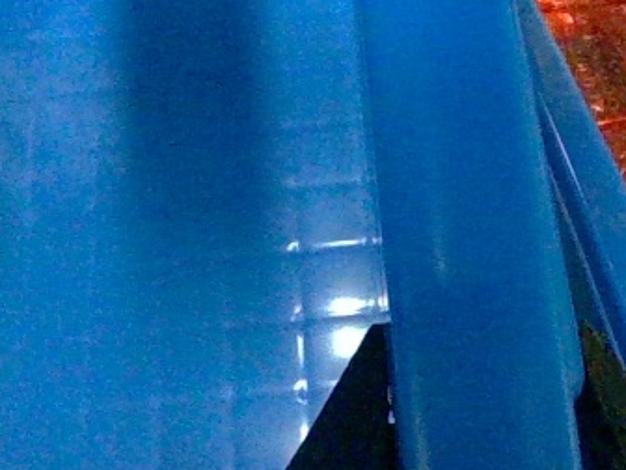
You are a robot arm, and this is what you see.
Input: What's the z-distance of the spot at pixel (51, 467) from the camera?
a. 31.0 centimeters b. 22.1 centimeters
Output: b
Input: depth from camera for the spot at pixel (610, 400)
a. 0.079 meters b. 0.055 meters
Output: a
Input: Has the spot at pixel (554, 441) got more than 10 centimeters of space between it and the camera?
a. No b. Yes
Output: a
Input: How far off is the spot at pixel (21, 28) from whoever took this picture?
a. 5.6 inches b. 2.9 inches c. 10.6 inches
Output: c
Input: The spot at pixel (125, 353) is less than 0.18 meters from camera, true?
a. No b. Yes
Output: a
